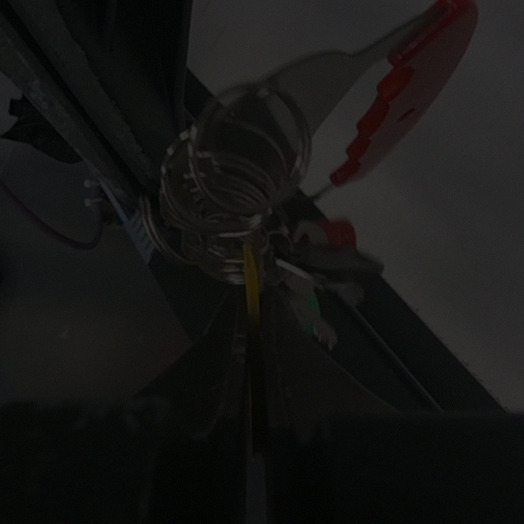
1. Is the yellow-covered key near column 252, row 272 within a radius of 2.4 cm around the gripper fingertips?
yes
